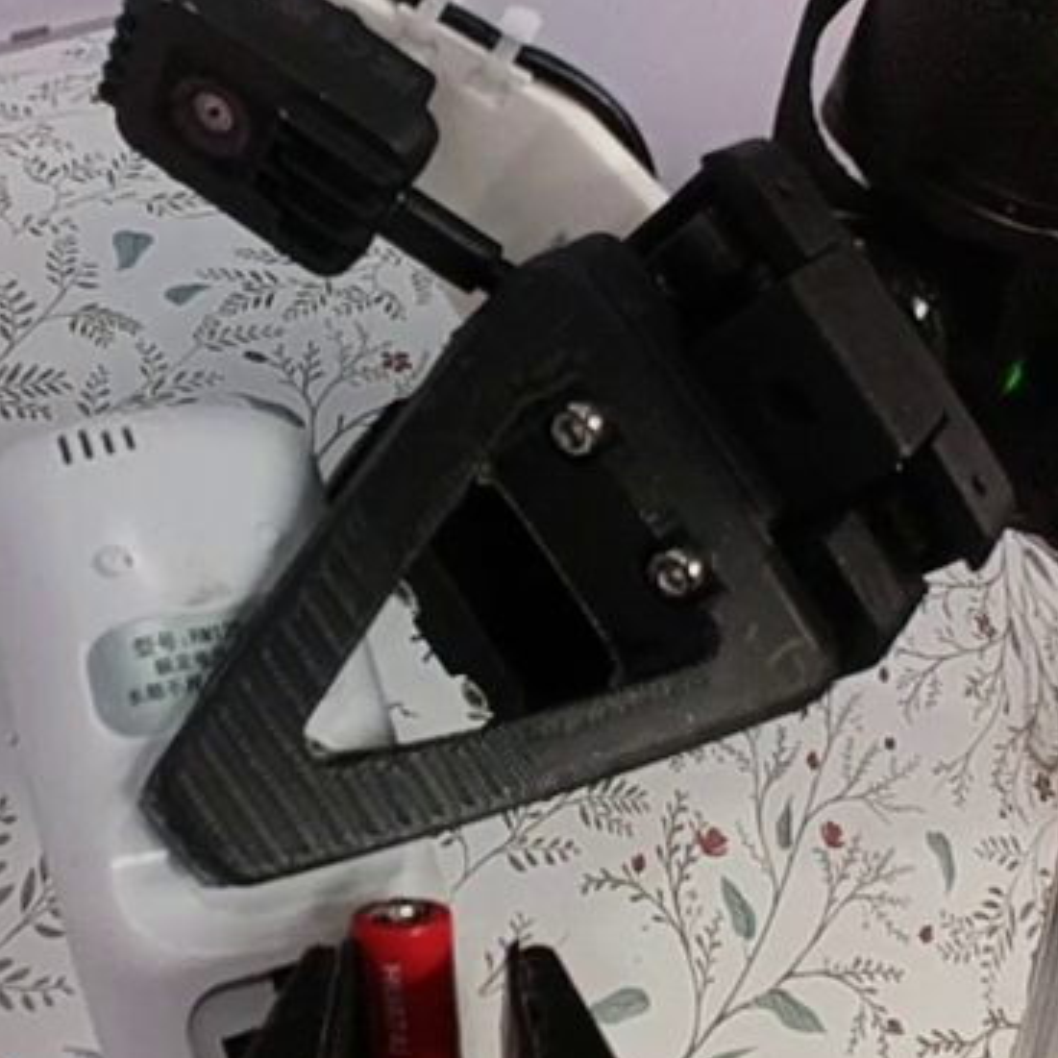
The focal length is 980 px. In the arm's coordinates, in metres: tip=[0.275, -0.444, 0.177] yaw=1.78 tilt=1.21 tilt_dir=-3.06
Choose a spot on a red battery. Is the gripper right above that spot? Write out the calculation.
Red battery: at (407, 932)
Where the gripper would land: (430, 993)
Offset right in the picture ~ -0.005 m
Offset up in the picture ~ 0.003 m
Picture right, in the arm's axes = (cos(yaw), sin(yaw)) = (cos(1.78), sin(1.78)) = (-0.208, 0.978)
Picture up, in the arm's axes = (-sin(yaw), cos(yaw)) = (-0.978, -0.208)
Move = offset right * picture right + offset up * picture up = -0.005 * (-0.208, 0.978) + 0.003 * (-0.978, -0.208) = (-0.002, -0.006) m
Target = tip + move = (0.275, -0.444) + (-0.002, -0.006) = (0.273, -0.450) m
Length of the move = sqrt((-0.002)**2 + (-0.006)**2) = 0.006 m
Lined up (within 0.02 m)? 0.006 < 0.02, so yes
